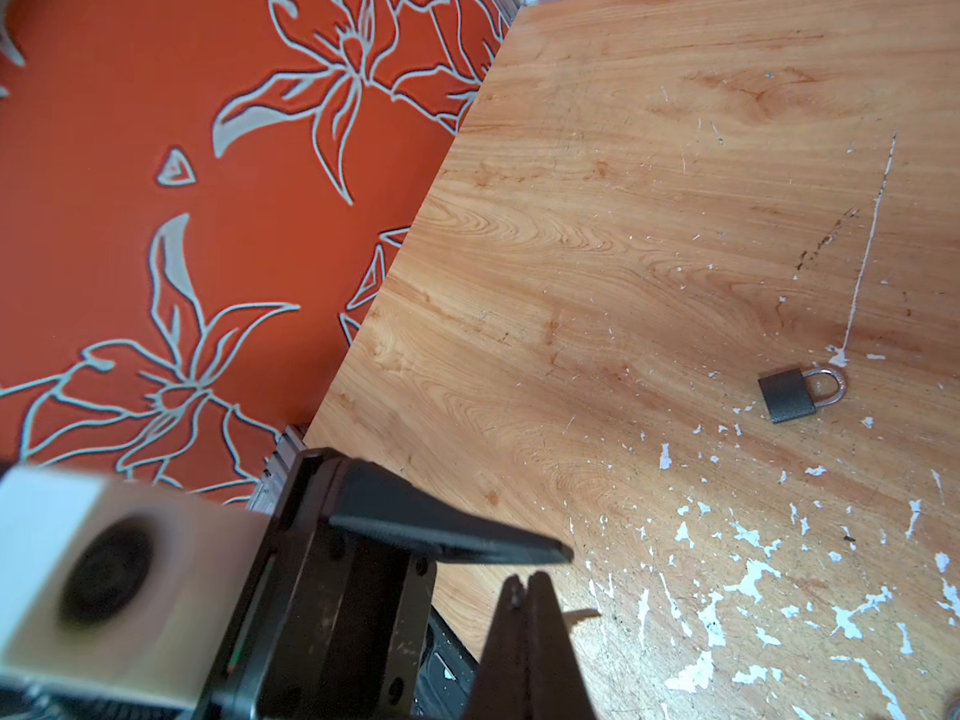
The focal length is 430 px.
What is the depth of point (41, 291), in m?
0.443
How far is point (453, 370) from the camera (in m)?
0.512
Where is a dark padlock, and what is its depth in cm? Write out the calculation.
Location: (786, 396)
Edges: (765, 402), (843, 378)
Size in pixels = √((843 − 765)² + (402 − 378)²) = 82 px
Physical size ≈ 5.5 cm
Distance from the camera = focal length × physical size ÷ size in pixels = 430 × 5.5 ÷ 82 = 28.8 cm
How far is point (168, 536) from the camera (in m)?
0.104
